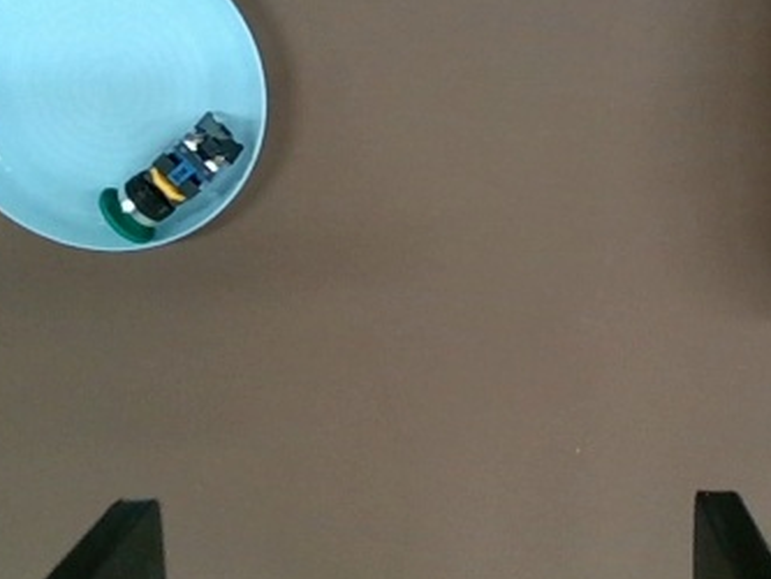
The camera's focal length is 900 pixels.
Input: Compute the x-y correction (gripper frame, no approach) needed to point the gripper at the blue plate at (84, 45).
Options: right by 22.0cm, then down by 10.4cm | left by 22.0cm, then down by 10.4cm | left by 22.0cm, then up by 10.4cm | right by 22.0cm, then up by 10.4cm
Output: left by 22.0cm, then up by 10.4cm
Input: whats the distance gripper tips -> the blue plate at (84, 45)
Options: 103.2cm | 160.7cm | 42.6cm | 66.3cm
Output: 42.6cm
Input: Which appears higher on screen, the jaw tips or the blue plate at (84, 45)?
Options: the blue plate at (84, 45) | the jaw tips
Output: the blue plate at (84, 45)
